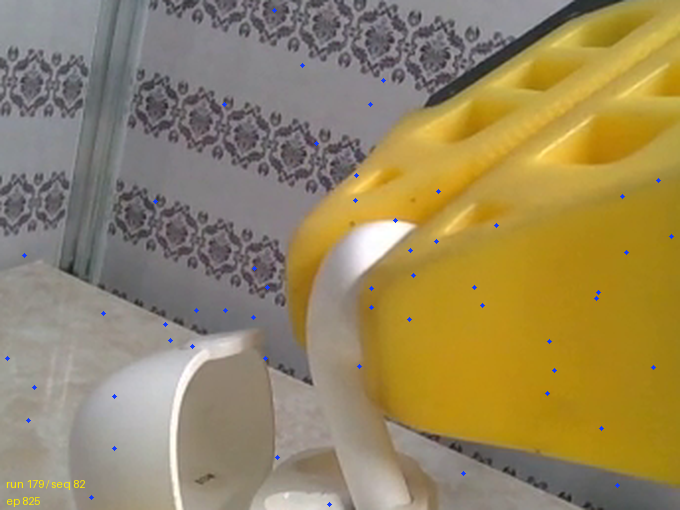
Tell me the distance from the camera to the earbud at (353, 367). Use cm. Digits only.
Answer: 7.8
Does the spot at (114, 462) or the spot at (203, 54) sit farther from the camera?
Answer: spot at (203, 54)
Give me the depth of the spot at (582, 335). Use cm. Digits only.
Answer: 7.0
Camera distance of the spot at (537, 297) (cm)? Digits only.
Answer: 7.0
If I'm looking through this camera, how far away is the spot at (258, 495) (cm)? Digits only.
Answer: 7.7
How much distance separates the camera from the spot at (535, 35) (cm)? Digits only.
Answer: 11.2
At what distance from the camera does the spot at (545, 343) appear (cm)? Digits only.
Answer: 7.1
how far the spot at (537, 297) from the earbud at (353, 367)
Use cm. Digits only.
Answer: 2.0
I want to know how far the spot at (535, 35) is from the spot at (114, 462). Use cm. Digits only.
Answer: 8.1
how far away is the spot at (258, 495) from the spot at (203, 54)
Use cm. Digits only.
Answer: 83.5
